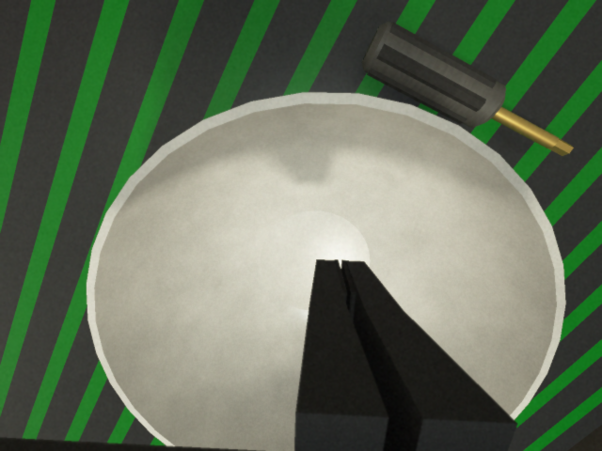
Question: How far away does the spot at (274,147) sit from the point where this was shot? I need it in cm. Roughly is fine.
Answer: 12 centimeters

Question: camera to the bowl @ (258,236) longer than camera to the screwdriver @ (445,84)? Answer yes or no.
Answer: yes

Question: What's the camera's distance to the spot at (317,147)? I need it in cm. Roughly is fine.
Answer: 12 centimeters

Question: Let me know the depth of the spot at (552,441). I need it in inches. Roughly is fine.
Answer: 9 inches

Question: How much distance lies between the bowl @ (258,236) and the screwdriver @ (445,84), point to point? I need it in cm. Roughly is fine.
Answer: 13 centimeters

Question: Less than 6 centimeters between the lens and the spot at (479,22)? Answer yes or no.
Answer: no

